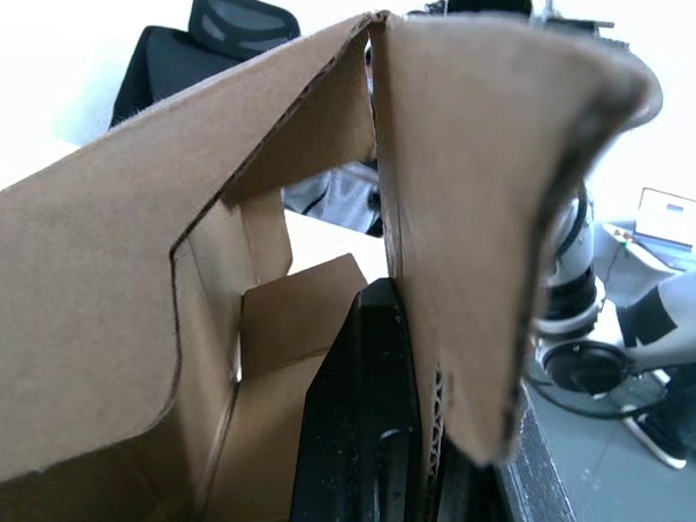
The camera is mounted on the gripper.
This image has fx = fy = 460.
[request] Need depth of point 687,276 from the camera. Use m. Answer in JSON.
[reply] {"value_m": 0.335}
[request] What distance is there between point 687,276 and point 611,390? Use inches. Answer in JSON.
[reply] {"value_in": 4.2}
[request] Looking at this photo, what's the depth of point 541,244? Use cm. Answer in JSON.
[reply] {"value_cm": 4.0}
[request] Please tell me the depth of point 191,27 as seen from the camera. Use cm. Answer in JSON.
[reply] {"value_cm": 88.0}
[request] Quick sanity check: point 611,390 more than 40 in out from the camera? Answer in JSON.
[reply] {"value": false}
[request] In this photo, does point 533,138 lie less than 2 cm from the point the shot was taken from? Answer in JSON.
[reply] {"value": false}
